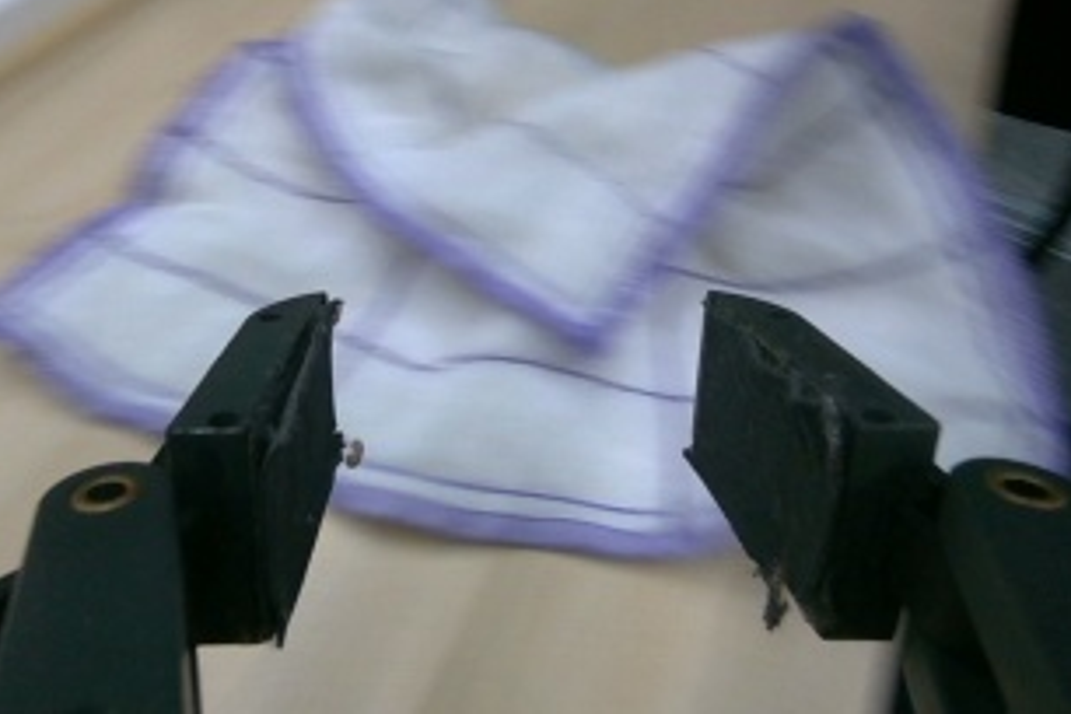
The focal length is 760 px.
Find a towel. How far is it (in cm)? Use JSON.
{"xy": [414, 162], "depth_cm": 22.4}
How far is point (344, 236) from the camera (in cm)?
22.5
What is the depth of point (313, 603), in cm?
16.1
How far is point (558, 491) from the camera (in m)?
0.18
